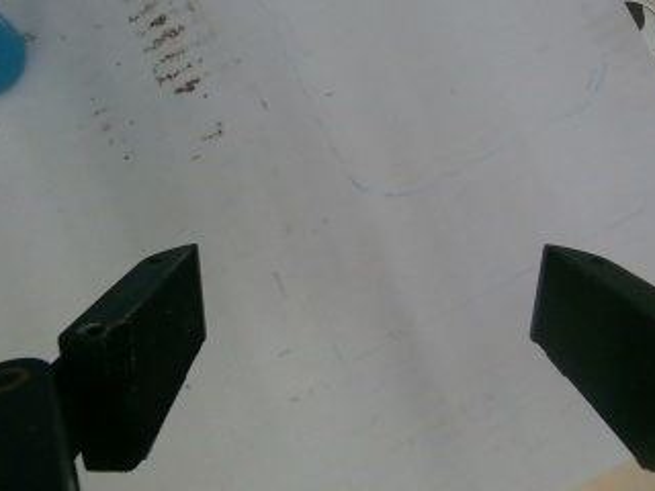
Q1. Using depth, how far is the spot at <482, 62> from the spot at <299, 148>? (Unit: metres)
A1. 0.122 metres

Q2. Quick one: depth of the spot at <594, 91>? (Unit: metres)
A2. 0.268 metres

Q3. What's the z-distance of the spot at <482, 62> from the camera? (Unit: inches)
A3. 10.6 inches

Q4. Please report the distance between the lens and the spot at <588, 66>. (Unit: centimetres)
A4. 26.9 centimetres

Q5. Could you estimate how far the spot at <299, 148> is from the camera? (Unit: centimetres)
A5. 26.4 centimetres

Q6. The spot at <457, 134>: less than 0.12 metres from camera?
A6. no

